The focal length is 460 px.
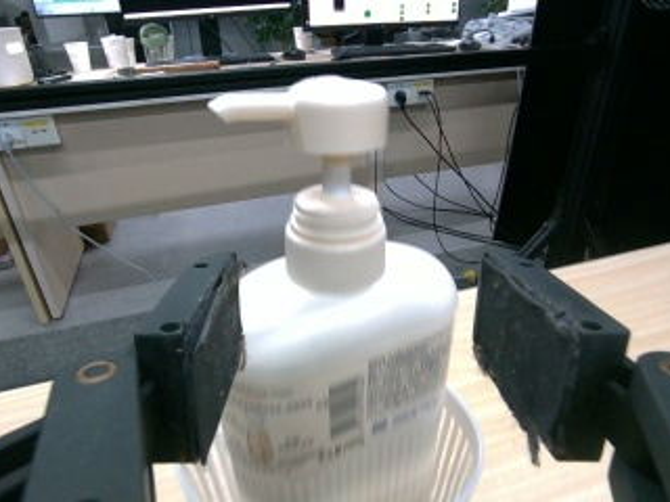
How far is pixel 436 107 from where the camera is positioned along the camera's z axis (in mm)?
1619

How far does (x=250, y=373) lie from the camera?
0.144 m

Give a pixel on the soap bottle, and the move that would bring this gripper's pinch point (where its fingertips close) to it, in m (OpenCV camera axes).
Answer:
[340, 356], offset (-0.005, 0.027, 0.036)

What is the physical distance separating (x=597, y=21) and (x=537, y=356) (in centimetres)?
142.6

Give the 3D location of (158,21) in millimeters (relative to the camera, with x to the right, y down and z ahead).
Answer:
(-627, -813, 1583)

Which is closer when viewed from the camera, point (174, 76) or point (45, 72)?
point (174, 76)

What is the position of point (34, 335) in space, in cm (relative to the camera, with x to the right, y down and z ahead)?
(-97.1, 27.4, 143.0)

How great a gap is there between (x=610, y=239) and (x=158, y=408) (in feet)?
5.334

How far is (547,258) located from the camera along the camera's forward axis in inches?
59.37

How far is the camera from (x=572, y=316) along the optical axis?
0.075 metres

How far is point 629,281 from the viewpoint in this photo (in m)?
0.498

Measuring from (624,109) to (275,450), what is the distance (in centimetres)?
144.0

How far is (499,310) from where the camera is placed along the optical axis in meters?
0.096

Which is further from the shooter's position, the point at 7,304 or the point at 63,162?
the point at 7,304

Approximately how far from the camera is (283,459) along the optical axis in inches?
6.32

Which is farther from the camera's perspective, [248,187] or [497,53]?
[248,187]

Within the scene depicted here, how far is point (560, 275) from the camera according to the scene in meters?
0.513

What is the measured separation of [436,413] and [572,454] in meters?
0.122
